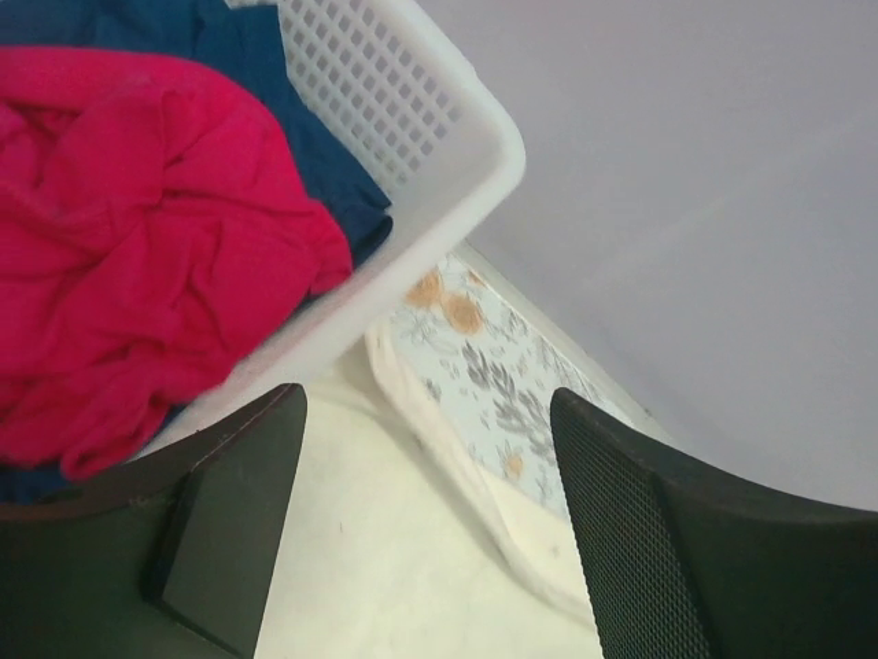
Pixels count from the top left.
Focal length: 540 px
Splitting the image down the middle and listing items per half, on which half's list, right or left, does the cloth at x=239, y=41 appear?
left
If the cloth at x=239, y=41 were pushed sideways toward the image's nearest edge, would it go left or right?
left
